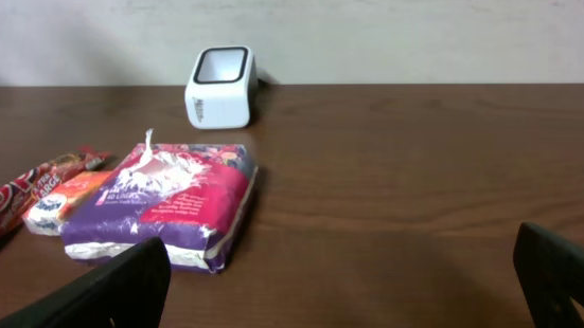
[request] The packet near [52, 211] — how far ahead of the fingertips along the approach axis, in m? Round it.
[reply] 0.18
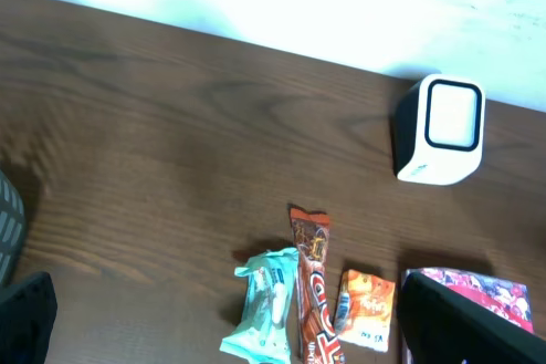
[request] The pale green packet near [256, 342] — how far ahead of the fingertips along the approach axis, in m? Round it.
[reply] 0.17
